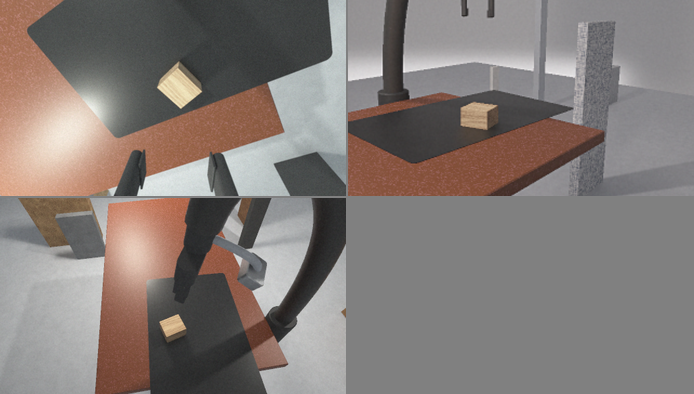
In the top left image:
Q: Is point 333,105 farther from the camera than the block at 180,85, or is it the other way around?
A: point 333,105
Q: Work out which of point 251,28 and point 323,134 is closer to the camera.
A: point 251,28
Q: how far away is point 288,59 from the camera in this shot
I need it in centimeters.
A: 33.3
